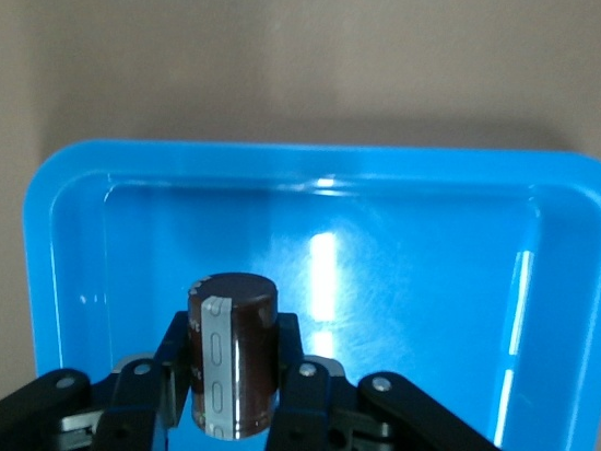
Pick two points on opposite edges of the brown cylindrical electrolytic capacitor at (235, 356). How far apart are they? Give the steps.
Real size: about 2.7 cm
Edges: (191, 356), (277, 356)
Apparent size = 277 - 191 = 86 px
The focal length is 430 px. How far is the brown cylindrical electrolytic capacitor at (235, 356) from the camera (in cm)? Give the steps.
Distance = focal length * real size / apparent size = 430 * 2.7 / 86 = 13.5 cm
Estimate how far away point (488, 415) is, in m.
0.228
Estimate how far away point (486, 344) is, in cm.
22.0
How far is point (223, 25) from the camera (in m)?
0.192
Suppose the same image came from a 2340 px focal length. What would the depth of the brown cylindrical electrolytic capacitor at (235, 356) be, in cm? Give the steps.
Distance = focal length * real size / apparent size = 2340 * 2.7 / 86 = 73.5 cm
